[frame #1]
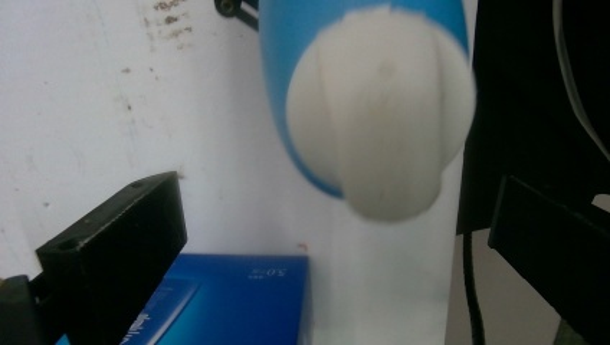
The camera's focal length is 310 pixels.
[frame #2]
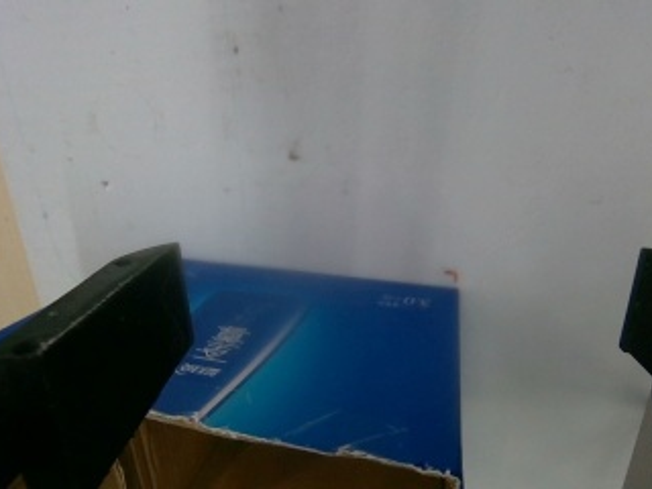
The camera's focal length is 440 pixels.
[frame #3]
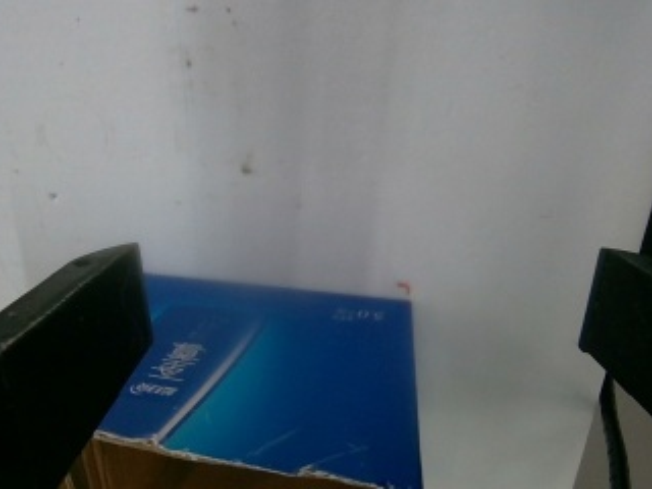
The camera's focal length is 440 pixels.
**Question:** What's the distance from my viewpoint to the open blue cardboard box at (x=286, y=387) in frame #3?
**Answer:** about 219 mm

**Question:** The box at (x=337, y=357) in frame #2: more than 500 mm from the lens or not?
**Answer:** no

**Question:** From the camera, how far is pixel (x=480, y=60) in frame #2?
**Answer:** about 253 mm

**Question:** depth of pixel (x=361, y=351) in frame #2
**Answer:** about 236 mm

